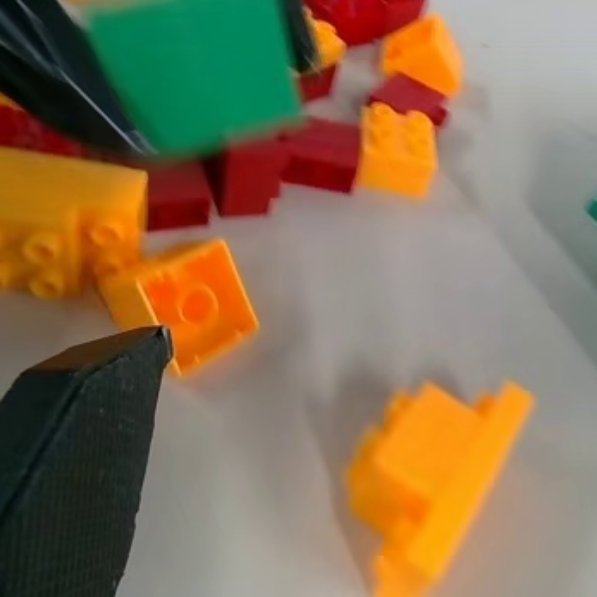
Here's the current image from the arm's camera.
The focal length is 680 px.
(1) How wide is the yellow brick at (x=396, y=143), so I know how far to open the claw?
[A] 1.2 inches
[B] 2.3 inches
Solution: A
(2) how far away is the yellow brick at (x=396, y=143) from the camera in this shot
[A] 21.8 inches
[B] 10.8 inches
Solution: B
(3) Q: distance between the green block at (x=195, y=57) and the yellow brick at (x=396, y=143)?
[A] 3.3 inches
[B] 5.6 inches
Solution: B
